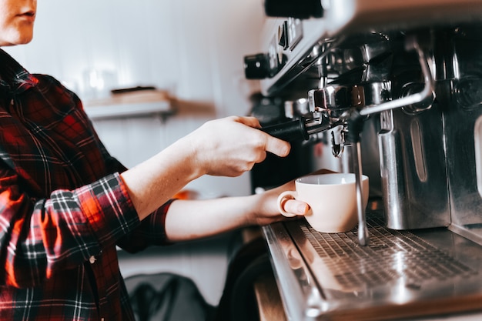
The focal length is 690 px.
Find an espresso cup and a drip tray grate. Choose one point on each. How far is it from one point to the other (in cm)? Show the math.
Espresso cup: pixel (328, 200), depth ≈ 89.2 cm
Drip tray grate: pixel (383, 256), depth ≈ 81.5 cm
Offset in the image plane ≈ 8.4 cm
Depth offset = 89.2 - 81.5 = 7.7 cm
Distance = √(offset in the image plane² + depth offset²) = √(8.4² + 7.7²) = 11.4 cm
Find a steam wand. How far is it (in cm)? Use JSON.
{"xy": [379, 108], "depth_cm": 77.4}
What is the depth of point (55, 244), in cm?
85.0
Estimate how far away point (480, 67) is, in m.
0.84
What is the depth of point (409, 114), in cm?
91.2
